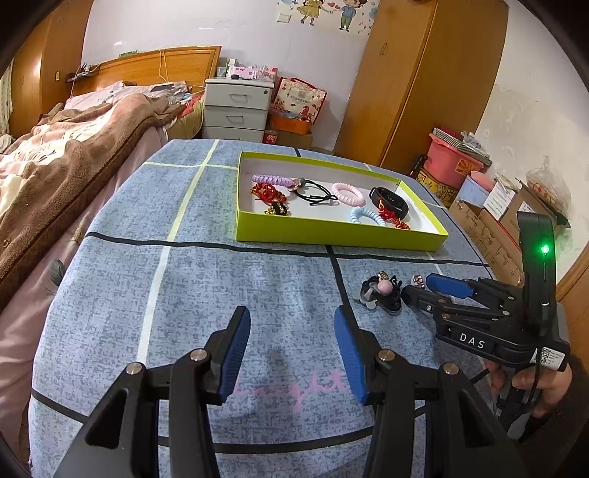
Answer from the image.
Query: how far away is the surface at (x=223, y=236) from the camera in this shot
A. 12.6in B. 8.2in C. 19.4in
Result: B
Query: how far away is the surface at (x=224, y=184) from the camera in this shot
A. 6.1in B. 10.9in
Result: B
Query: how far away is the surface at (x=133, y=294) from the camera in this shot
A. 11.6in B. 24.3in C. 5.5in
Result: C
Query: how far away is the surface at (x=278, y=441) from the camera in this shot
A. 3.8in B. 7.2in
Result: A
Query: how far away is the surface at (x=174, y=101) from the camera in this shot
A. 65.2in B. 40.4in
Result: B
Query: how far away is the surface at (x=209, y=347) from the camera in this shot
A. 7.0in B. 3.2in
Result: B
